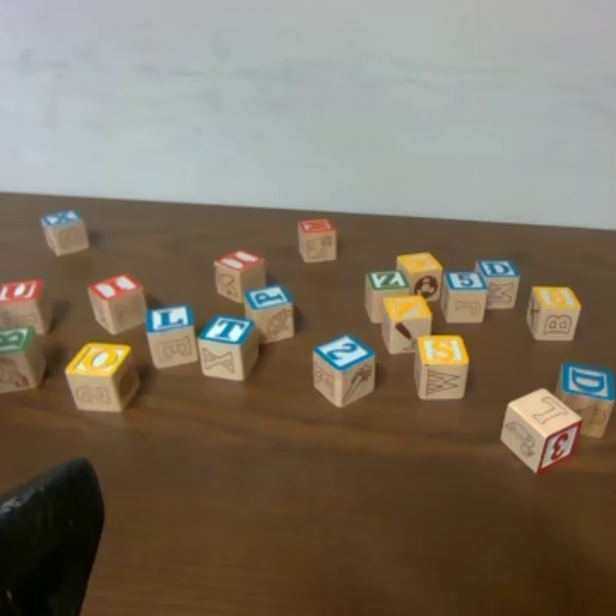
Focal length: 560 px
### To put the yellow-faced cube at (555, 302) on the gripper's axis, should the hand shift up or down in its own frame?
Down

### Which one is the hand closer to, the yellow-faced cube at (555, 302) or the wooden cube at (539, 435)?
The wooden cube

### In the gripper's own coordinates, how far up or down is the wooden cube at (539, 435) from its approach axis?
Down: 11.7 cm

